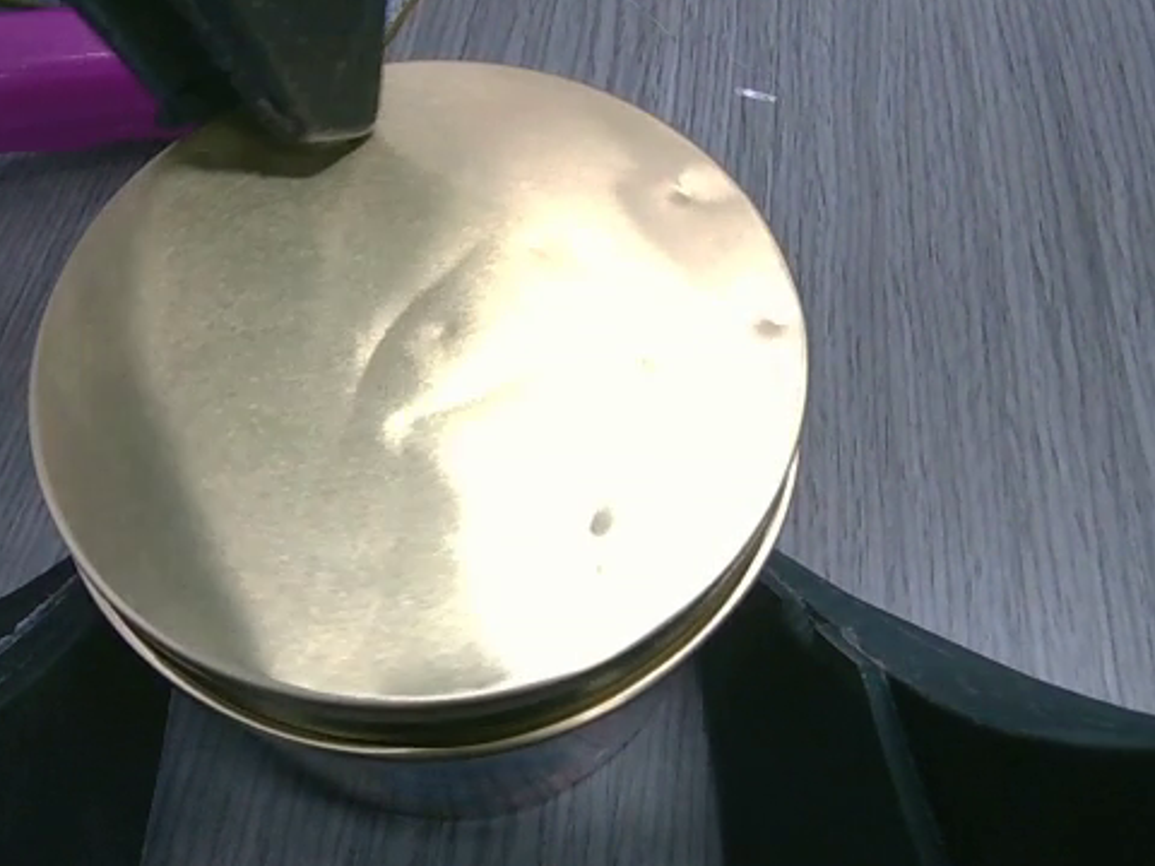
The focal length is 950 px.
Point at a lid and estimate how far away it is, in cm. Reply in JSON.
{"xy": [417, 422], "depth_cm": 9.1}
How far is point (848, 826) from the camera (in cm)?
8.6
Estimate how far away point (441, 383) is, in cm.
9.2
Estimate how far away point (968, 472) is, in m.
0.159
